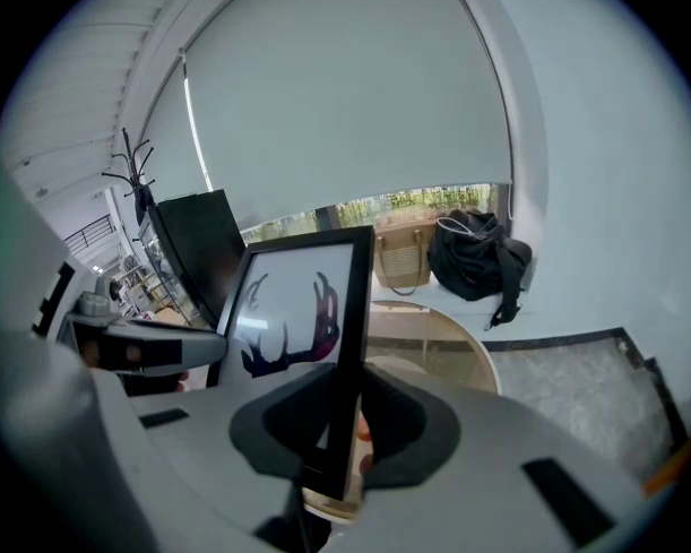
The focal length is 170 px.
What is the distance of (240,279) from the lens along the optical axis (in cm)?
16.5

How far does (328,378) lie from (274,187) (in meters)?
0.964

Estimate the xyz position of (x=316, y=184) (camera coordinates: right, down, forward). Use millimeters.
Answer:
(-139, -425, 734)

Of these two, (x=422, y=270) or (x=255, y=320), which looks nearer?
(x=255, y=320)

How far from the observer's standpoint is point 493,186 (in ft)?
1.916

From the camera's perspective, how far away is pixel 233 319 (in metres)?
0.154

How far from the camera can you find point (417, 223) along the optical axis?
59.4 cm

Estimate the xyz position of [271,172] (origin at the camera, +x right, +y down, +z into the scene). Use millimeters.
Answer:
(-384, -537, 770)

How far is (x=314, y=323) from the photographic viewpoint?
12.9cm

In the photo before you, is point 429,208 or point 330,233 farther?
point 429,208

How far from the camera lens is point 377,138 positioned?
55.1cm

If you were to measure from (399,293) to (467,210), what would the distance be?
1.457 feet

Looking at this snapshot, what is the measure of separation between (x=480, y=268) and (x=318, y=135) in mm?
817

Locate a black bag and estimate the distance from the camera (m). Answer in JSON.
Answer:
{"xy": [474, 258], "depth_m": 0.461}

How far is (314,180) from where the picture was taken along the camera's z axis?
72.4 centimetres

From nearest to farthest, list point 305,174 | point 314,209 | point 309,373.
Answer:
point 309,373 → point 305,174 → point 314,209

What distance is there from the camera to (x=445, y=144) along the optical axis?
1.569ft

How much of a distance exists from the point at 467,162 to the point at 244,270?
76.7 cm
